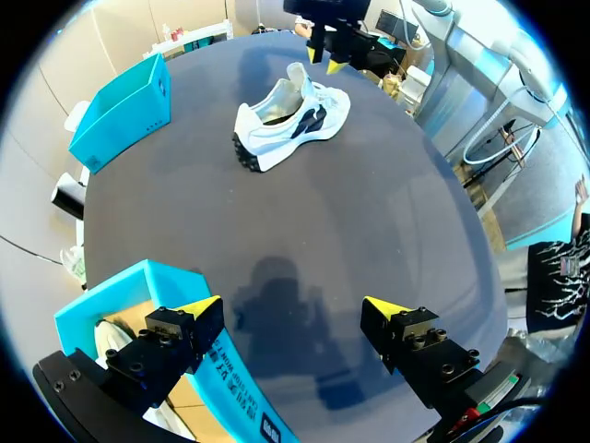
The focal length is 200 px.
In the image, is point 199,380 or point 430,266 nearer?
point 199,380

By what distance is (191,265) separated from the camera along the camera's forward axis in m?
0.284

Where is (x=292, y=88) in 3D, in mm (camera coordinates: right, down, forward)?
(-2, -259, 302)

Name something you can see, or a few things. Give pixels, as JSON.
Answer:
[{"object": "sneaker", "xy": [290, 114]}]

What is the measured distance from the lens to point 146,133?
365 millimetres

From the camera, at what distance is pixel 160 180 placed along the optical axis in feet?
1.087

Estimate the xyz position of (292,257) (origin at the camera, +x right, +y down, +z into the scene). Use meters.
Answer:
(-0.001, 0.048, 0.299)

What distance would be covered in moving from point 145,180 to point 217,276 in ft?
0.913

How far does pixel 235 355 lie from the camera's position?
0.753 feet

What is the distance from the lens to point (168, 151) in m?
0.356

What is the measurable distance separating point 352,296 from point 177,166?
1.360 feet

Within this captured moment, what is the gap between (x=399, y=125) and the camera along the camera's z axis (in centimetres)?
42.3

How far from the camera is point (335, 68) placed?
0.772ft

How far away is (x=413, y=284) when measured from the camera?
0.960 ft

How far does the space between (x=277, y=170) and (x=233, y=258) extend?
0.576ft

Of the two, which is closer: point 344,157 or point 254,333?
point 254,333

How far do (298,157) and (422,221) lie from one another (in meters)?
0.282
